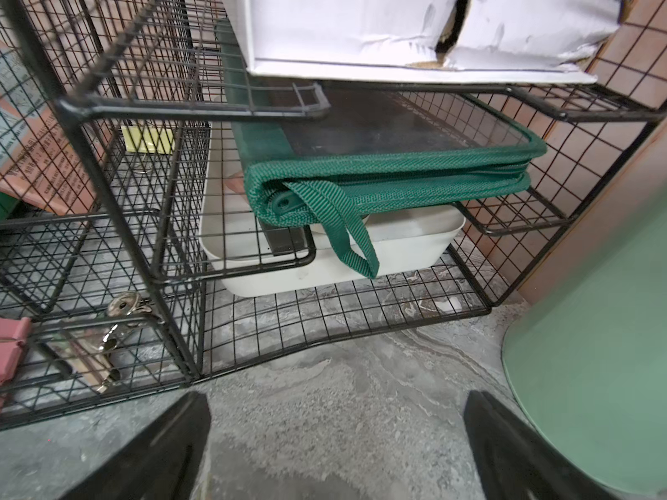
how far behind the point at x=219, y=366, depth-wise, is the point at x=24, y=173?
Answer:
Around 3.2 cm.
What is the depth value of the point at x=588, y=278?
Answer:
Around 13.9 cm.
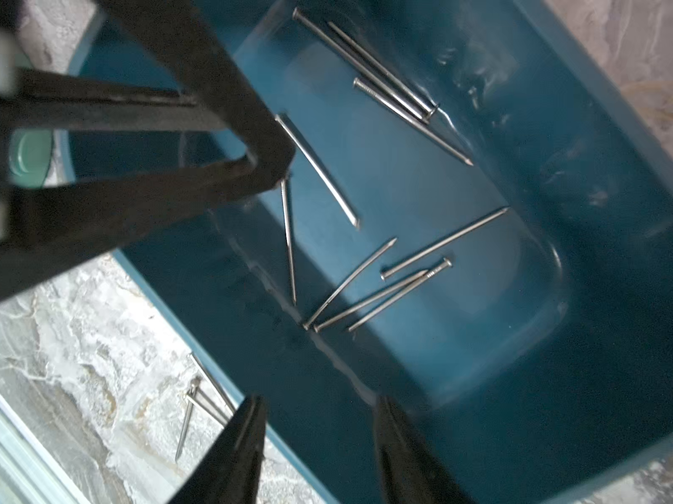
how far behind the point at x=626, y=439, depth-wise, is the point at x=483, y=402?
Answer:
Around 4.8 cm.
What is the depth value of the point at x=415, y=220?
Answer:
Around 15.8 cm.
